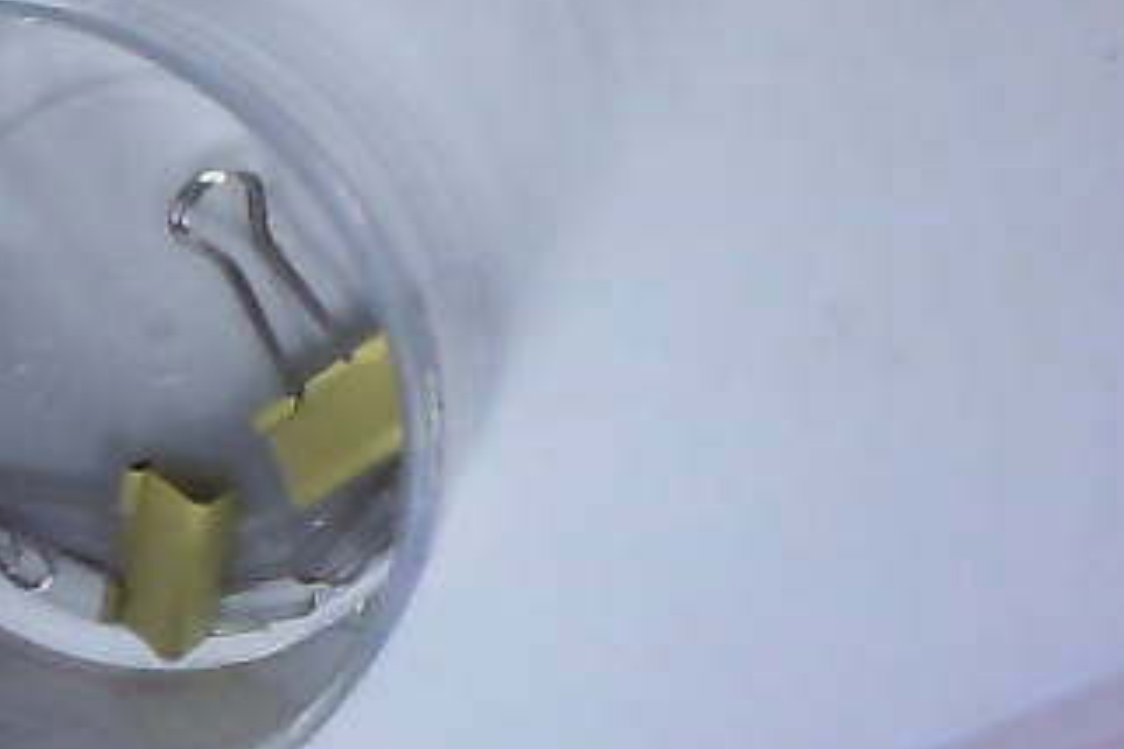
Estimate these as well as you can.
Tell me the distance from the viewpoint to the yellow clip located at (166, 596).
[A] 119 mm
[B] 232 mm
B
